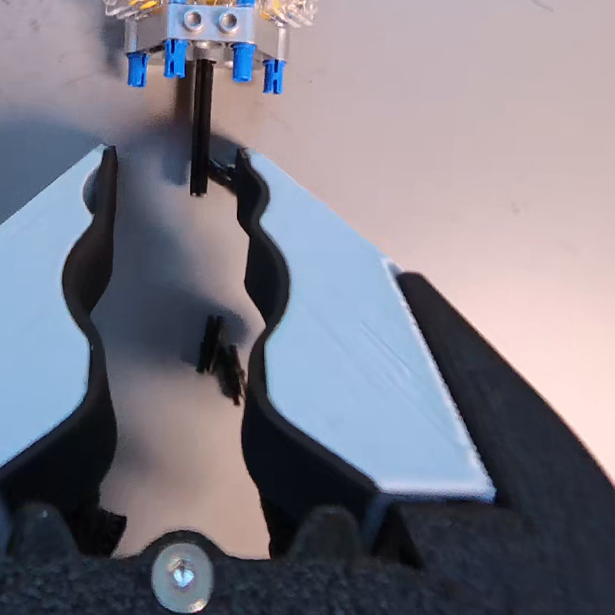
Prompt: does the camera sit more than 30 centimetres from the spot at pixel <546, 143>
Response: No.

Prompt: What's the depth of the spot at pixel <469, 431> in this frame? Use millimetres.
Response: 79 millimetres.

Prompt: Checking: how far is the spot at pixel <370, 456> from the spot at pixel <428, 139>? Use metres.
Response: 0.112 metres.

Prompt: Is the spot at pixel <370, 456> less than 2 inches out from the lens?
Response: No.

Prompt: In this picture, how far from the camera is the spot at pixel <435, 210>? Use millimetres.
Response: 165 millimetres.

